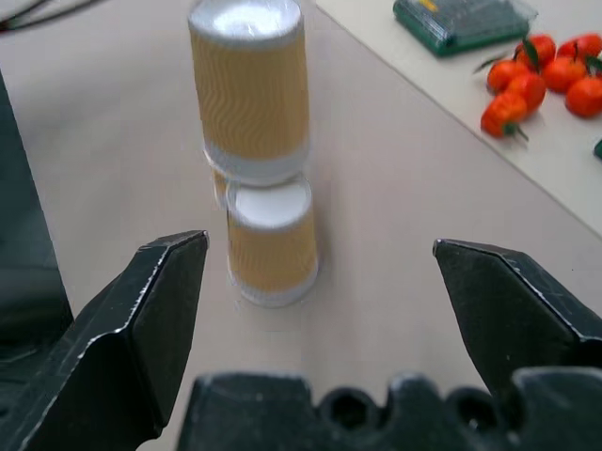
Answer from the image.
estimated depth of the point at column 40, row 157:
32.7 centimeters
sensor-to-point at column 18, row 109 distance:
36.2 centimeters
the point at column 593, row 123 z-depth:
38.9 centimeters
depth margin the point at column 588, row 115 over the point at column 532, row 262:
31.2 centimeters
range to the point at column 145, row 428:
6.6 centimeters
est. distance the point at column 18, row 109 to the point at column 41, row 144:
6.3 centimeters
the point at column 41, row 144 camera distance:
33.6 centimeters
